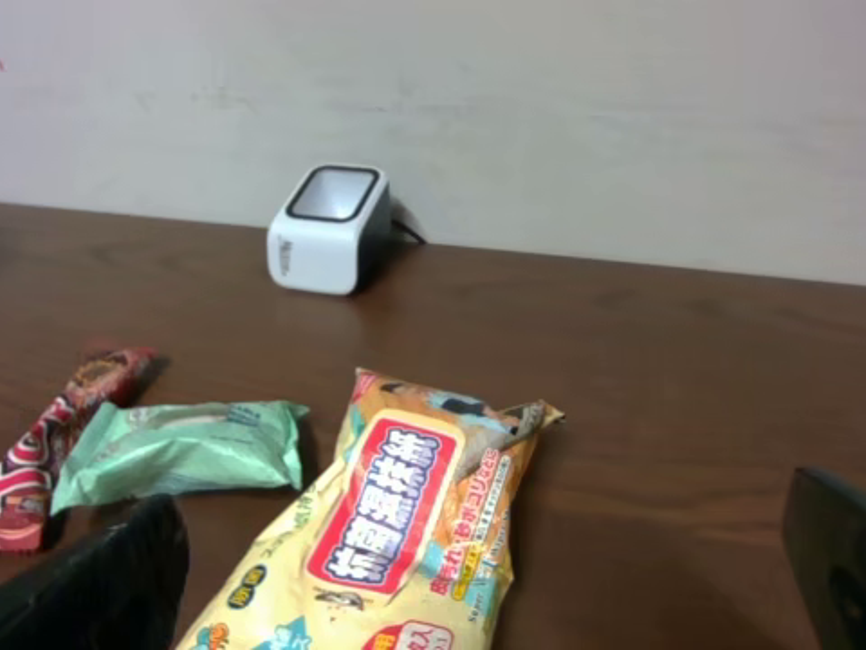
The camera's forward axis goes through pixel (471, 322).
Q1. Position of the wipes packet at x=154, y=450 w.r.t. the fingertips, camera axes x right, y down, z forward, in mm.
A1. (-163, 31, 205)

